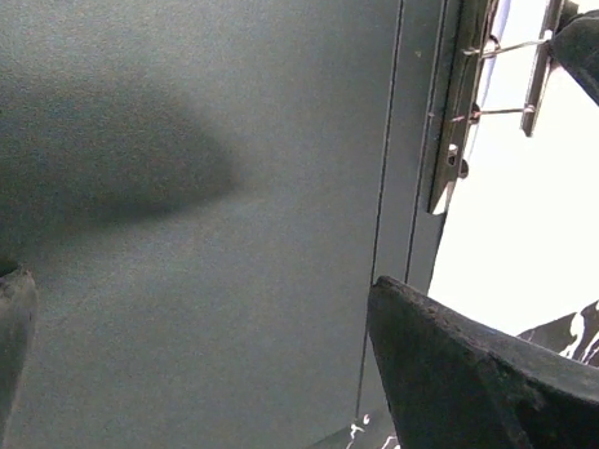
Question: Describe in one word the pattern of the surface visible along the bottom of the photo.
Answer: Marbled

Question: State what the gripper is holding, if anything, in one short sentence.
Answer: The gripper does not appear to be holding anything.

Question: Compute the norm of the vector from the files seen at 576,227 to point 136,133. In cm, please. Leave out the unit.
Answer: 24.7

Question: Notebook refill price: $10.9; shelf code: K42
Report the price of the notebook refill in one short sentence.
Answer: The notebook refill costs $10.9.

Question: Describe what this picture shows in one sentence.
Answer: A close view shows a dark grey binder-like cover with crease lines and a metal ring mechanism beside a bright white area, with dark gripper fingers at the edges.

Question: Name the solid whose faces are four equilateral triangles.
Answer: A regular tetrahedron

